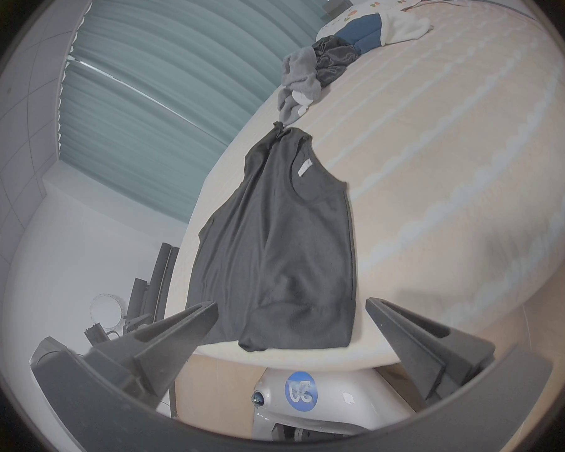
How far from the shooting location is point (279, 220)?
0.249 m

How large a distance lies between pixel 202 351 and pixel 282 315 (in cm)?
34.2

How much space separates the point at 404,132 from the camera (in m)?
0.145

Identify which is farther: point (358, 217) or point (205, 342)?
point (205, 342)

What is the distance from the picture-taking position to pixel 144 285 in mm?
1678

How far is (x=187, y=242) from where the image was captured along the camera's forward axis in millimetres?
883

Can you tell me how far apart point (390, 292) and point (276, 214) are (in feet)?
0.638

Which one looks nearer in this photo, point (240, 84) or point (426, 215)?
point (426, 215)

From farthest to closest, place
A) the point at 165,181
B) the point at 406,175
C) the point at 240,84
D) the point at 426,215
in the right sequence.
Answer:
the point at 165,181 → the point at 240,84 → the point at 406,175 → the point at 426,215

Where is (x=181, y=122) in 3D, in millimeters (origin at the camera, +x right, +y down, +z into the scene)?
(-1049, -1052, 1317)

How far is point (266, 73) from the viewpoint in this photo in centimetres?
108.2

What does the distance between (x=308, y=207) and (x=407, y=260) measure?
139 millimetres

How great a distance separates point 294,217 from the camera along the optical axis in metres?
0.232

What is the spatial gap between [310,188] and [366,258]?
13.2 centimetres

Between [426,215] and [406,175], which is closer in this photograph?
[426,215]

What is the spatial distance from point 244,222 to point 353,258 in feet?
0.851

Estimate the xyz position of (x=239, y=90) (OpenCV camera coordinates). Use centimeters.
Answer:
(-40.5, -123.3, 118.0)

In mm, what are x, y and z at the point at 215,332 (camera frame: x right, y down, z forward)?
(-136, 216, 281)

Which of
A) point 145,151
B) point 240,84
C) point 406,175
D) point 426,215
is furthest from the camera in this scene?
point 145,151

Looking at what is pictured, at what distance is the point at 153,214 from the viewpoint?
2.178m

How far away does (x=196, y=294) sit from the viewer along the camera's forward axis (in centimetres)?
42.3

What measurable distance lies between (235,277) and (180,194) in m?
2.290

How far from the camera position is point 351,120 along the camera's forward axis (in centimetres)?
22.4
